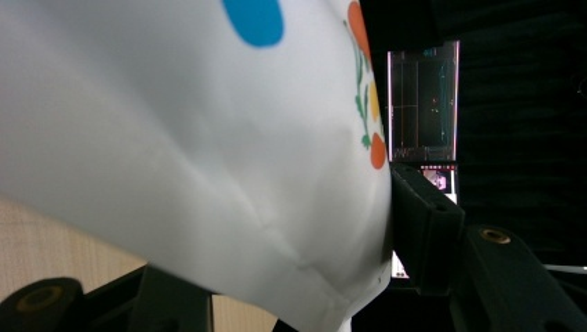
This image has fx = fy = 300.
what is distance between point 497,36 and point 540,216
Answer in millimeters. I get 1413 millimeters.
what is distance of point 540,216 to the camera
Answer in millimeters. About 2321 millimeters.
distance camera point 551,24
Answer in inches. Its depth is about 83 inches.
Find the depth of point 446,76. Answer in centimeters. 227 centimeters or so.
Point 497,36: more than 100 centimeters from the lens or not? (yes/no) yes
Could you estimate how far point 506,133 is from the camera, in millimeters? I'd say 2289 millimeters.
